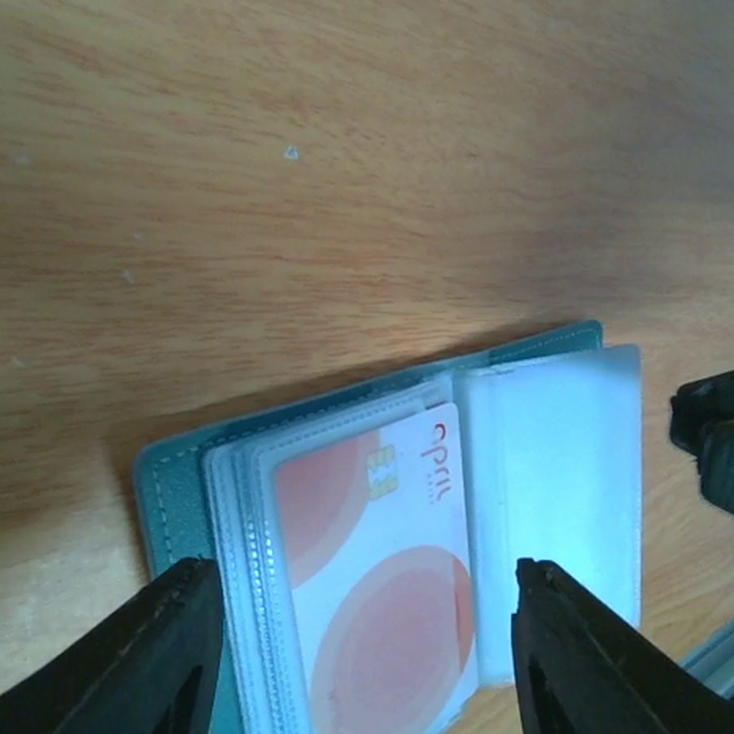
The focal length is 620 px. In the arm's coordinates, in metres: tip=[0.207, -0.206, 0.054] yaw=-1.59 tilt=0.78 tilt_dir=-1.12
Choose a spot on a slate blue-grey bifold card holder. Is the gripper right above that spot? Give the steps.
Slate blue-grey bifold card holder: pixel (543, 407)
Where the gripper would land: (250, 529)
Offset right in the image ≈ 0.090 m
Offset up in the image ≈ 0.016 m
Image right, in the arm's axes = (cos(yaw), sin(yaw)) = (cos(-1.59), sin(-1.59)) = (-0.019, -1.000)
Image up, in the arm's axes = (-sin(yaw), cos(yaw)) = (1.000, -0.019)
Move = offset right × image right + offset up × image up = 0.090 × (-0.019, -1.000) + 0.016 × (1.000, -0.019) = (0.014, -0.090) m
New position = tip + move = (0.207, -0.206) + (0.014, -0.090) = (0.221, -0.296) m
Length of the move = √(0.014² + (-0.090)²) = 0.091 m
Lined up (within 0.02 m)? 0.091 ≥ 0.02, so no
